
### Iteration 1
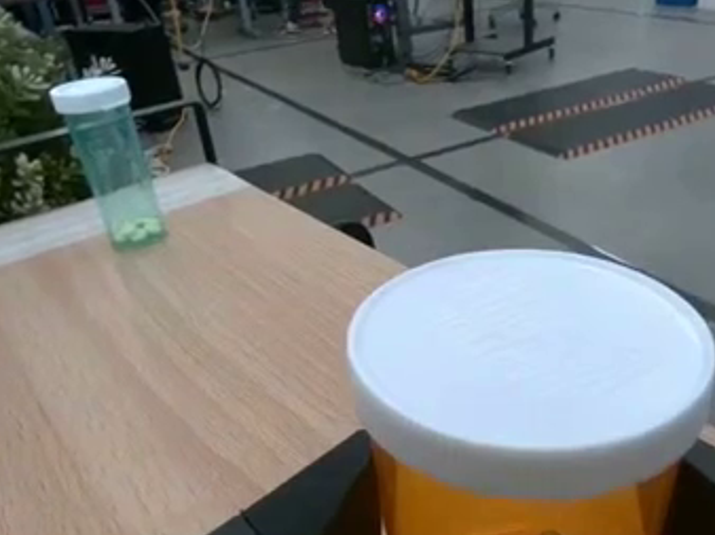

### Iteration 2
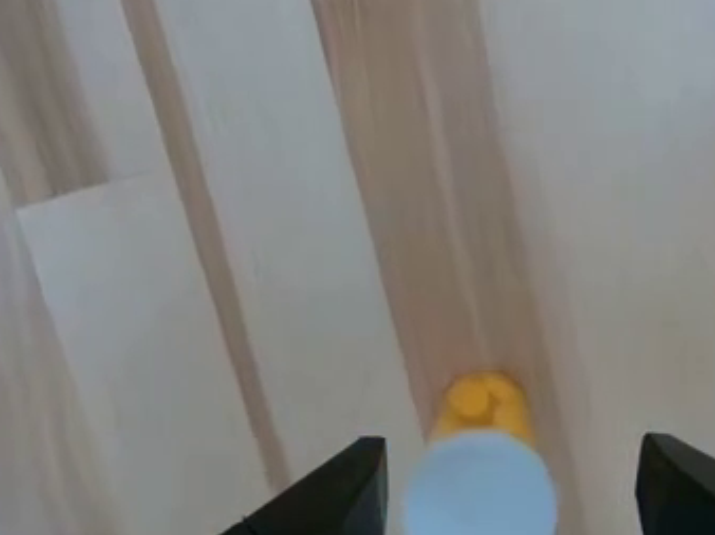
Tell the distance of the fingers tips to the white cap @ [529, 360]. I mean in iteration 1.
2.8 centimeters
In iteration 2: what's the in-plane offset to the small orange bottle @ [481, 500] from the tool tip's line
left 0.6 centimeters, down 1.0 centimeters
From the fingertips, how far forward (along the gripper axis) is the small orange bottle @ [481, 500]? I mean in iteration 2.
0.5 centimeters
